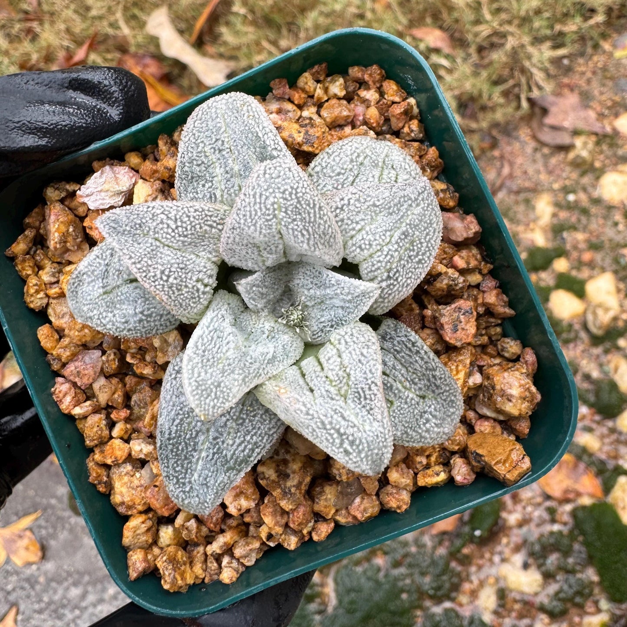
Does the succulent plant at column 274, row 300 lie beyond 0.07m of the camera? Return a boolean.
true
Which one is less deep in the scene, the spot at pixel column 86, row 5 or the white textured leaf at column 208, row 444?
the white textured leaf at column 208, row 444
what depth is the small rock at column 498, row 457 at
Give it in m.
0.175m
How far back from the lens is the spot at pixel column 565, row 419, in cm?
17.4cm
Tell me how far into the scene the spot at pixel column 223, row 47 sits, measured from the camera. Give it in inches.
9.7in
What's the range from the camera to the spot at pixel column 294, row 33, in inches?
9.7in
